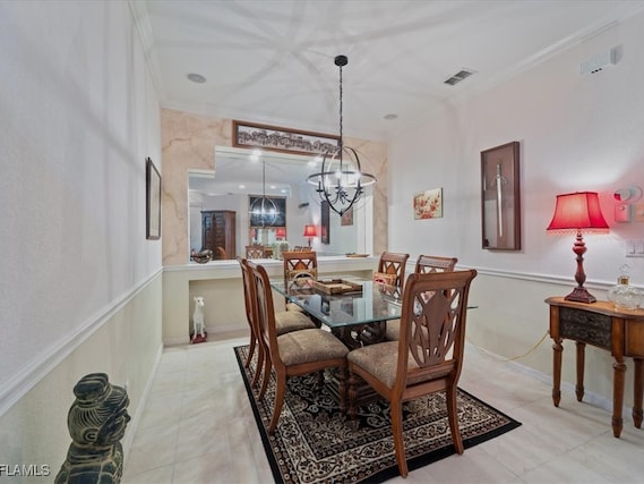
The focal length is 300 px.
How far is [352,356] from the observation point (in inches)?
78.8

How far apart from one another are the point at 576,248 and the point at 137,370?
3.26m

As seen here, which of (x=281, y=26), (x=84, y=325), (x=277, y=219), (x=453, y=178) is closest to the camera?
(x=84, y=325)

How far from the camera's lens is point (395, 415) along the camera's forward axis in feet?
5.31

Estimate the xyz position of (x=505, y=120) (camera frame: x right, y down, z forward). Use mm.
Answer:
(1801, -1186, 2914)

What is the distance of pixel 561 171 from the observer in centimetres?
245

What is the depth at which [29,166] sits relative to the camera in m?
0.90

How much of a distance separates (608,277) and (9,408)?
3.19m

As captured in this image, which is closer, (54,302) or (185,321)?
(54,302)

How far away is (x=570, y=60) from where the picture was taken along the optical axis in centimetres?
239

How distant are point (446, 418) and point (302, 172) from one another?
5694 mm

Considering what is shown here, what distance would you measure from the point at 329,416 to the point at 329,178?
210 cm

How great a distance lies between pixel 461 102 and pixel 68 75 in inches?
137

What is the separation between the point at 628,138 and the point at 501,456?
226cm

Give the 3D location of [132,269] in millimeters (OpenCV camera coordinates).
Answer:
(-1264, 182, 2103)

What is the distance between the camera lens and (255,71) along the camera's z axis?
2.98 metres

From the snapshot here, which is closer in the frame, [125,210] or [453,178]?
[125,210]

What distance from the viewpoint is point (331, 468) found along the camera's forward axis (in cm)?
166

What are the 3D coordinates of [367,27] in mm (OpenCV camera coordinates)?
(353, -1643, 2329)

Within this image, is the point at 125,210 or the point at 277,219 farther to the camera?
the point at 277,219

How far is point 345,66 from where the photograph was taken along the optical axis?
2866 millimetres

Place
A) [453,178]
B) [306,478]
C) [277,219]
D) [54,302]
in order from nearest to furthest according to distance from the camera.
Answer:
[54,302]
[306,478]
[453,178]
[277,219]

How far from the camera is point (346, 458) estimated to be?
5.68ft
